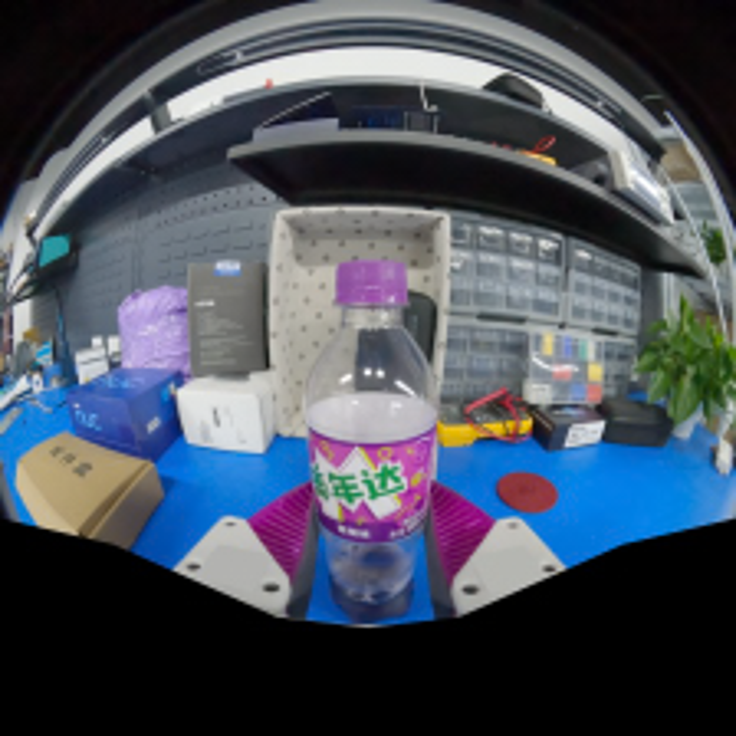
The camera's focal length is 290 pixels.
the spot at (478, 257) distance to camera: 17.6 in
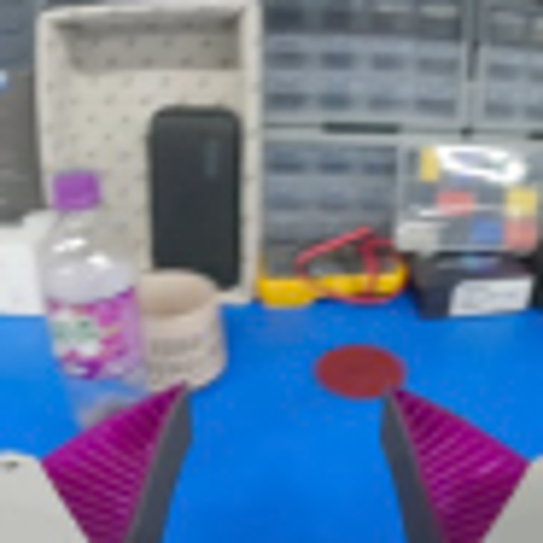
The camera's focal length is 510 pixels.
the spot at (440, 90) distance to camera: 23.3 in
